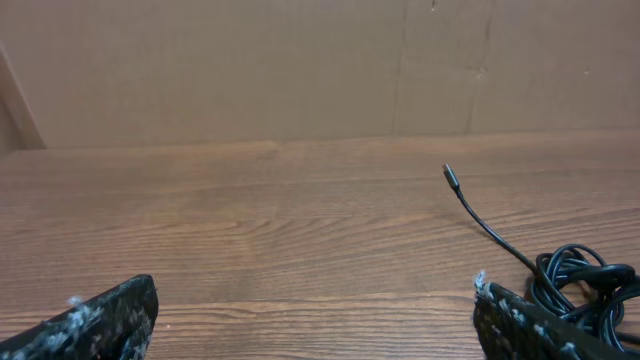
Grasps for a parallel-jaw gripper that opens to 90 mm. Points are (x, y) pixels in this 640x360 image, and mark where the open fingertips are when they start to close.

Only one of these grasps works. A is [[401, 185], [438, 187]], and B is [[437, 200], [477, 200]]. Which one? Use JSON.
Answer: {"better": "B", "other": "finger_hits_object"}

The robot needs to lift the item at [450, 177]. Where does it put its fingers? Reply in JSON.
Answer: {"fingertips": [[453, 210], [474, 206]]}

